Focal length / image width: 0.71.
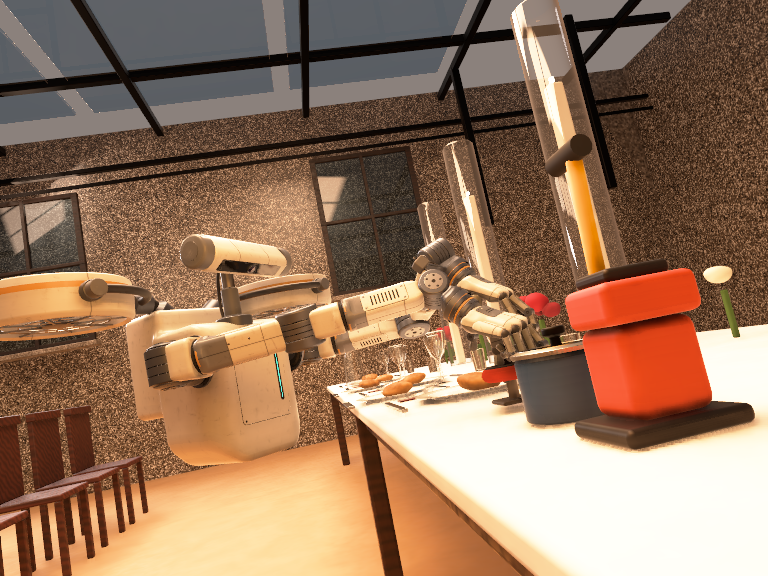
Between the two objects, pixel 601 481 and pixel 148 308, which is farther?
pixel 148 308

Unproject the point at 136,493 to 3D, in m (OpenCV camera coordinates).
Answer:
(-2.688, 2.232, 5.988)

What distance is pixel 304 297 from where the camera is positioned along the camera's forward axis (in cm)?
146.6

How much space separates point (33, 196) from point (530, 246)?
6.765 metres

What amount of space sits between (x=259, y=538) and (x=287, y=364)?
2.428m

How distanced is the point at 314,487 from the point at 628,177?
6673 mm

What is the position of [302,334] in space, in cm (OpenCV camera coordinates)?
(-14.8, 8.4, 99.9)

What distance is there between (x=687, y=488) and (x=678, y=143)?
859.3 cm

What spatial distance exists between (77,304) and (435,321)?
22.178 ft

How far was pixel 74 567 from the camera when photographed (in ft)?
11.253

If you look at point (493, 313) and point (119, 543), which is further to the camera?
point (119, 543)

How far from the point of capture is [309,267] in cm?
751.4

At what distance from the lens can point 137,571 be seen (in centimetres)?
307.4

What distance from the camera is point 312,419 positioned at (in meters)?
7.207

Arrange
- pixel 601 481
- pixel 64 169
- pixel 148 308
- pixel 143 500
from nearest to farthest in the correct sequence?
pixel 601 481
pixel 148 308
pixel 143 500
pixel 64 169

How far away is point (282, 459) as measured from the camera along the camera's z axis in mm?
6343

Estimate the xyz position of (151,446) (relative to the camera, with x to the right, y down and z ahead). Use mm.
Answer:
(-2912, 1985, 6904)

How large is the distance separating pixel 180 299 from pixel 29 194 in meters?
2.174

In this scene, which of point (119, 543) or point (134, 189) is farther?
point (134, 189)

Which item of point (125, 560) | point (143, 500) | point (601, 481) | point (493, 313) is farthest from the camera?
point (143, 500)

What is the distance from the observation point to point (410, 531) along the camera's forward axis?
2812 mm

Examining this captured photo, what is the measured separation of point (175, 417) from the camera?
116.3 centimetres

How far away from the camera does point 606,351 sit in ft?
1.922
